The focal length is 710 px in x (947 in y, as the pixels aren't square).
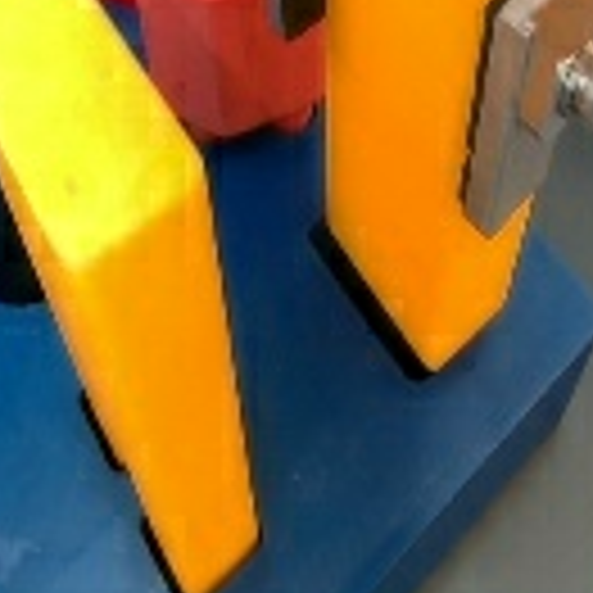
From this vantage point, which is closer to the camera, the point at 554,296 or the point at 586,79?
the point at 586,79

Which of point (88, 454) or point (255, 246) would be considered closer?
point (88, 454)

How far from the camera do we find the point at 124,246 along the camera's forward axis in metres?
0.090

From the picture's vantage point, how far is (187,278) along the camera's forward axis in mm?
101

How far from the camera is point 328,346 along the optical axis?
197 millimetres

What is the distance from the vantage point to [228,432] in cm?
13.3

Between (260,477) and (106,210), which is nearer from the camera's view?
(106,210)

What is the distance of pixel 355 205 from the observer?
176 millimetres

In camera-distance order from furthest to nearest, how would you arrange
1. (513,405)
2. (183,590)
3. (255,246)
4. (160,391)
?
(255,246) → (513,405) → (183,590) → (160,391)

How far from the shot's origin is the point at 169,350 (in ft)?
0.353

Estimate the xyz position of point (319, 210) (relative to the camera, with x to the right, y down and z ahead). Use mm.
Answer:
(7, -20, 217)

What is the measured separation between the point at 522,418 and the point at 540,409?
0.044 feet

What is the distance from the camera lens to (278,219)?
21.6cm

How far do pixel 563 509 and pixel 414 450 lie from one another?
7.4 centimetres

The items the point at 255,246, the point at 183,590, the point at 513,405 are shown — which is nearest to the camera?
the point at 183,590

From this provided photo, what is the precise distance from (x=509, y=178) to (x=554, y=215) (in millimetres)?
170

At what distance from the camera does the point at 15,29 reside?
4.14 inches

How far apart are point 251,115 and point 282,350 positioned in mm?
56

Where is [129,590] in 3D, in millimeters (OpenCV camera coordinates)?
(-38, 51, 171)

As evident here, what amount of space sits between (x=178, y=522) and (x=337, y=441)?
0.185 ft

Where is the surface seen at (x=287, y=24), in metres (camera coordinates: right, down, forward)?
(-0.002, -0.044, 0.151)

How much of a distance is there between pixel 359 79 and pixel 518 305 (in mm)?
80

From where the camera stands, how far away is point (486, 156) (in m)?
0.119
